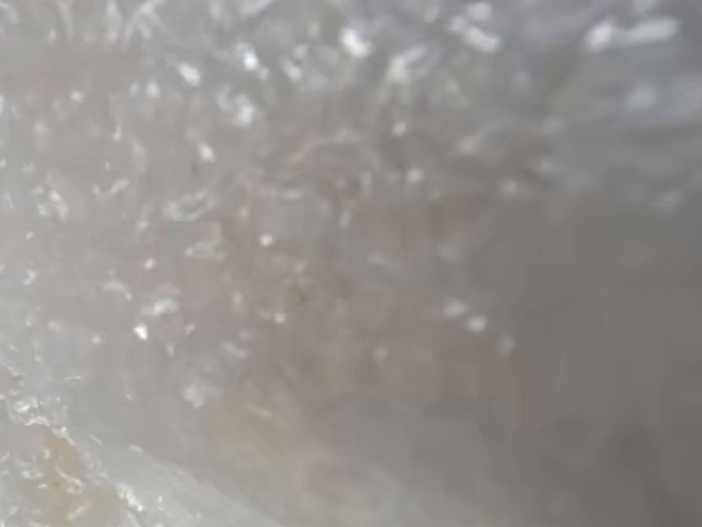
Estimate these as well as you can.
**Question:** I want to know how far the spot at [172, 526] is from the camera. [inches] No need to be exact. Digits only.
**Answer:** 5

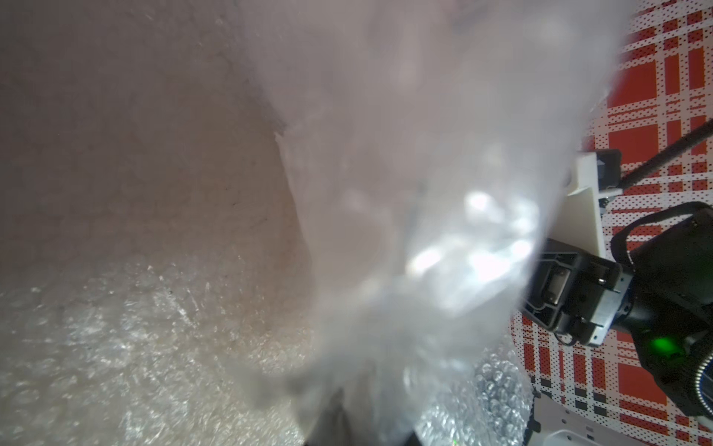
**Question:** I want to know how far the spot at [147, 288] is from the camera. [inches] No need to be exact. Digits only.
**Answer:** 6

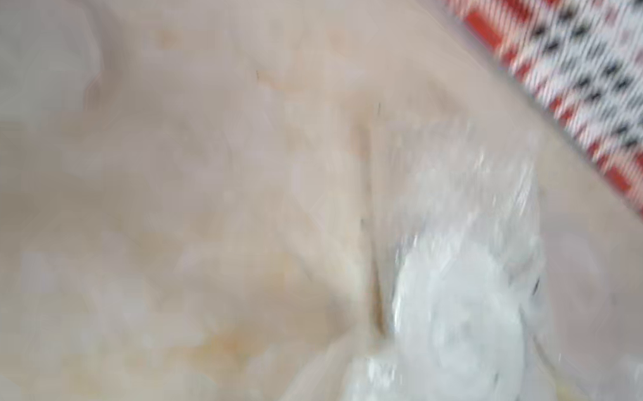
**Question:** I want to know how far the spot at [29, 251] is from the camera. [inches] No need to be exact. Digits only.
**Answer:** 9

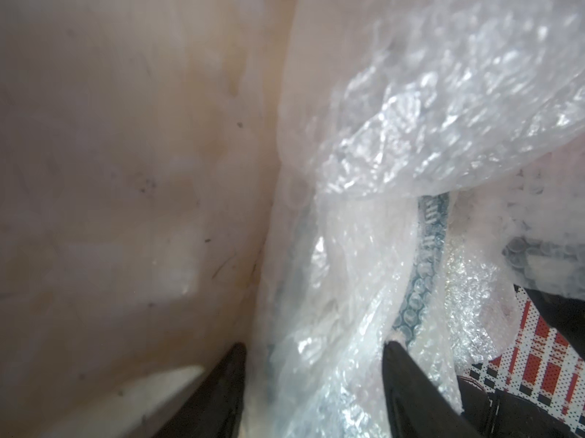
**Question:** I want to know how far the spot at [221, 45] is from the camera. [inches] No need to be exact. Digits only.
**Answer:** 3

